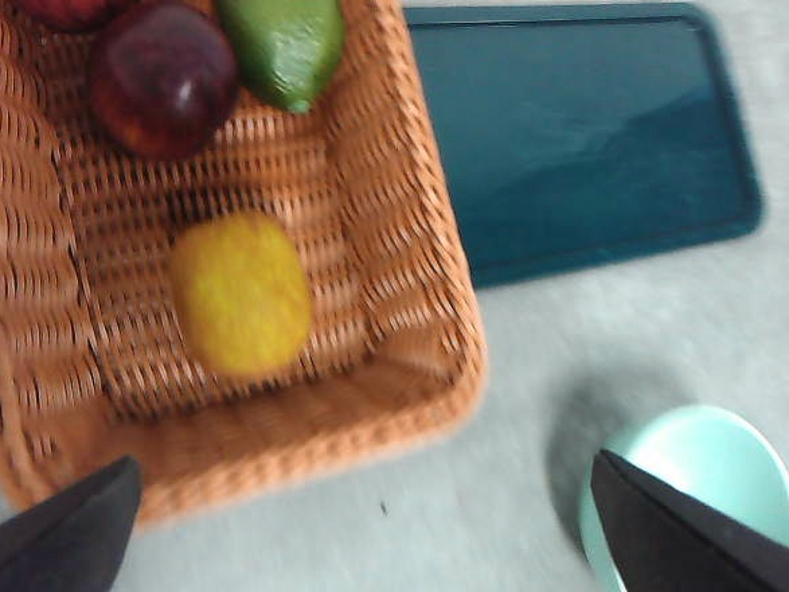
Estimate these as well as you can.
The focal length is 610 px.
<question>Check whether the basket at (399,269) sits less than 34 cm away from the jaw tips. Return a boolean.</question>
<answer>true</answer>
